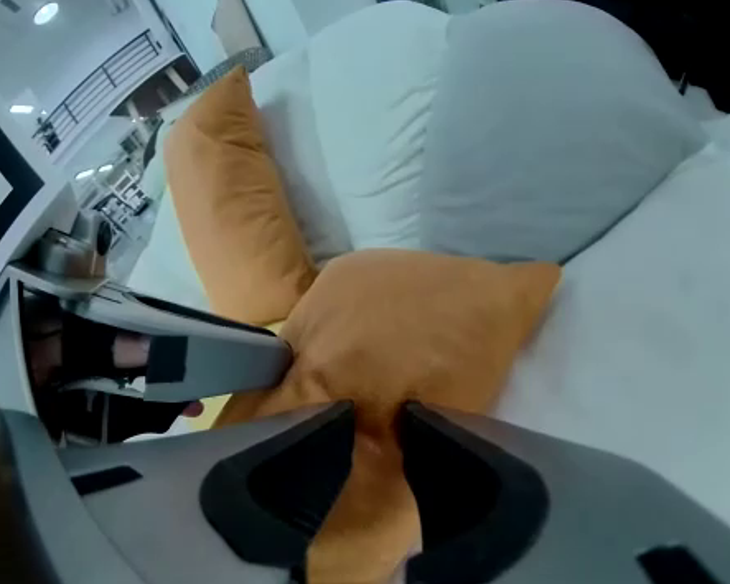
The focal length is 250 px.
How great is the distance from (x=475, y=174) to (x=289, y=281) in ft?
0.765

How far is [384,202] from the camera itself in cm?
30.3

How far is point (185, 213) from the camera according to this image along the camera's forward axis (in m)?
0.292

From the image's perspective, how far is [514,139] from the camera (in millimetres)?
144

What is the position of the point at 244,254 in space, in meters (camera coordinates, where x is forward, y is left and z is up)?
(0.289, 0.149, 0.044)

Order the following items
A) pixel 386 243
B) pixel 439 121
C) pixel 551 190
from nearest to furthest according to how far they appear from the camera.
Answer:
1. pixel 551 190
2. pixel 439 121
3. pixel 386 243

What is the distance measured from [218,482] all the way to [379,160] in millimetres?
311

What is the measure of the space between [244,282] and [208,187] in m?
0.131

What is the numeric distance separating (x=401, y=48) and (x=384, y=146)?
0.392 ft

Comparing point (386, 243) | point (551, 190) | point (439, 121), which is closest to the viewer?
point (551, 190)

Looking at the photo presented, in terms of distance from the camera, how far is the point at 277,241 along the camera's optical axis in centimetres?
29.0

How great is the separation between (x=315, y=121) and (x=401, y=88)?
0.144 meters

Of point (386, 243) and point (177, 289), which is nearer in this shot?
point (386, 243)

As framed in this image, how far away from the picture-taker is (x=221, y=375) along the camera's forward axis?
0.100 meters

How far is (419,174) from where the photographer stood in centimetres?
26.1

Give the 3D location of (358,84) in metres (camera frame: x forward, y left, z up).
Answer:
(0.251, 0.012, 0.257)

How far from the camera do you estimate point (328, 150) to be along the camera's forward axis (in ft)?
1.041

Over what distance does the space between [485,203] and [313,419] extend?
0.190 meters

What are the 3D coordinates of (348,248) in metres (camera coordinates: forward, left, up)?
(0.390, 0.027, 0.069)

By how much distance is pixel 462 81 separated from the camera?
171mm

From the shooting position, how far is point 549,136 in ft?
0.406

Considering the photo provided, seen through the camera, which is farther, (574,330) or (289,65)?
(289,65)
